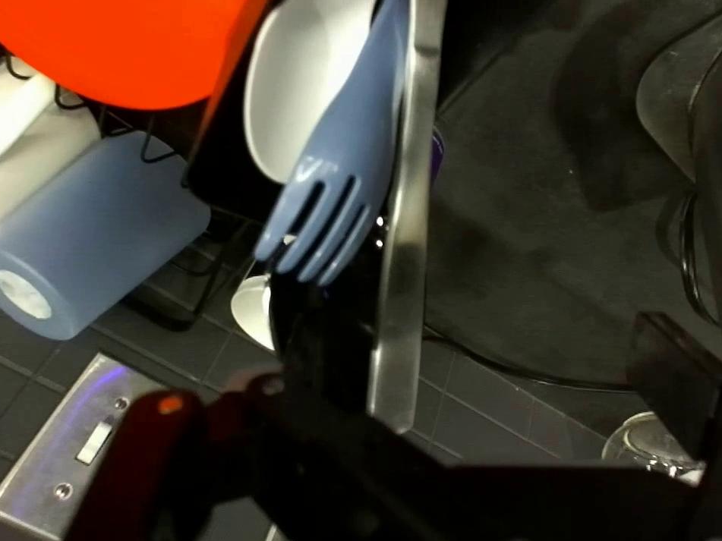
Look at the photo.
If you measured from the camera, would the blue cup @ (87, 233) or point (360, 243) be closer? Format: JSON -> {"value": "point (360, 243)"}
The orange dish @ (118, 43) closer than 6.4 inches to the lens? Format: JSON -> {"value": false}
Which sits closer to the camera, the long metal utensil @ (407, 247) or point (202, 240), in this frame? Format: JSON -> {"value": "long metal utensil @ (407, 247)"}
The blue fork @ (345, 165) is how far from the camera in inches? Format: JSON -> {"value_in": 5.7}
Measure the straight-line distance from the long metal utensil @ (407, 247) to the blue cup @ (87, 233). Give it in inches. Format: JSON -> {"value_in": 9.5}
Estimate how far from the lens the white spoon @ (294, 88) is. Give it in inches. Format: JSON -> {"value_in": 5.7}
